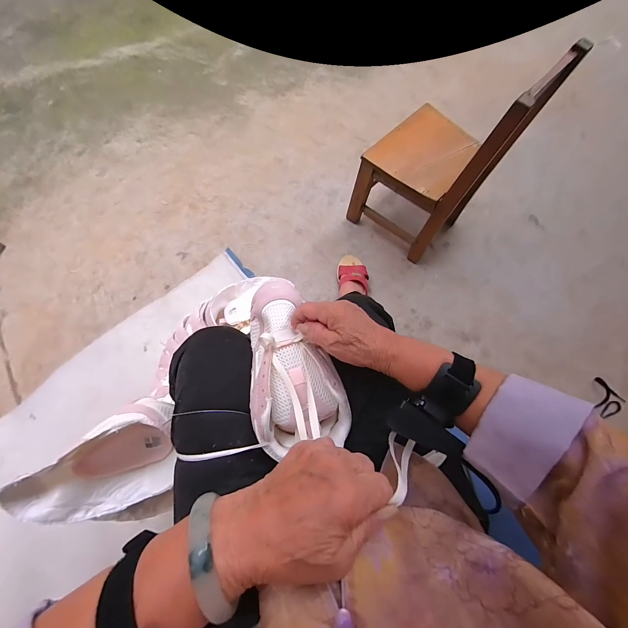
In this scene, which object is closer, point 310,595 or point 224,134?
point 310,595

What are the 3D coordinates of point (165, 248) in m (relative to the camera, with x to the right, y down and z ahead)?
(-0.470, -0.208, 0.894)

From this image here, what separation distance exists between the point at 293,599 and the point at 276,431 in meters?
0.173

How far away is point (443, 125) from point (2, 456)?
4.491ft

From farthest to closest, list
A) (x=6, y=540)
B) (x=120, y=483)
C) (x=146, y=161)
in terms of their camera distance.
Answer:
(x=146, y=161)
(x=6, y=540)
(x=120, y=483)

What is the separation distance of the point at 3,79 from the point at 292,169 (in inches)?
47.78

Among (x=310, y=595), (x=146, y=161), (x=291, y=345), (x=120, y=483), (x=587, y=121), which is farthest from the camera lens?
(x=587, y=121)

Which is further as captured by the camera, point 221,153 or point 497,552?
point 221,153

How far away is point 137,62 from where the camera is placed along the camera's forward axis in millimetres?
1180

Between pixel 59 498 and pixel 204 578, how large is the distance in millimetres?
356

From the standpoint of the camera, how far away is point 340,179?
1015 millimetres

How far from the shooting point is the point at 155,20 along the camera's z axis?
1295mm

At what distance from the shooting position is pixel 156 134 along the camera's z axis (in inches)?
41.39

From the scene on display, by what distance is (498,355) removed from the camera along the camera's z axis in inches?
31.11

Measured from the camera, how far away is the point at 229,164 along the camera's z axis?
3.286ft

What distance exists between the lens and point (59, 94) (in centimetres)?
109.5

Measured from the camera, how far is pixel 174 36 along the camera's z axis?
1.251m

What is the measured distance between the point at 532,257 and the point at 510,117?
719 mm

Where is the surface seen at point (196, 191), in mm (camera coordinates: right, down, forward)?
(-398, -415, 963)

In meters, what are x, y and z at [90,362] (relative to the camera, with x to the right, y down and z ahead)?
(-0.590, 0.127, 0.747)

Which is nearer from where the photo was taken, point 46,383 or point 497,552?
point 497,552

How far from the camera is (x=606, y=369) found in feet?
2.831

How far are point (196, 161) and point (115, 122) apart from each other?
1.241 feet
